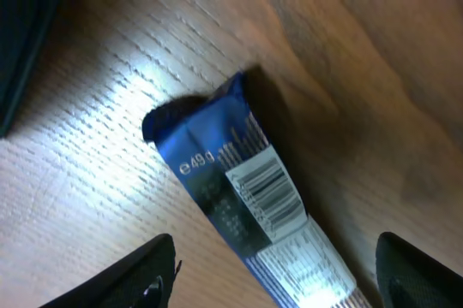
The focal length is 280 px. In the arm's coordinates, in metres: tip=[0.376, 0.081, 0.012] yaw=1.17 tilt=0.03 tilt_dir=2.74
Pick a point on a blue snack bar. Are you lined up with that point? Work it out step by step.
Blue snack bar: pixel (249, 197)
Spot straight below the gripper: (271, 250)
Offset right in the picture ≈ -0.007 m
Offset up in the picture ≈ 0.021 m
Picture right, in the arm's axes = (cos(yaw), sin(yaw)) = (cos(1.17), sin(1.17)) = (0.390, 0.921)
Picture up, in the arm's axes = (-sin(yaw), cos(yaw)) = (-0.921, 0.390)
Move = offset right * picture right + offset up * picture up = -0.007 * (0.390, 0.921) + 0.021 * (-0.921, 0.390) = (-0.022, 0.002) m
Goal = tip + move = (0.376, 0.081) + (-0.022, 0.002) = (0.354, 0.083) m
Length of the move = sqrt((-0.022)^2 + 0.002^2) = 0.022 m
Lined up (within 0.02 m)? 0.022 >= 0.02, so no
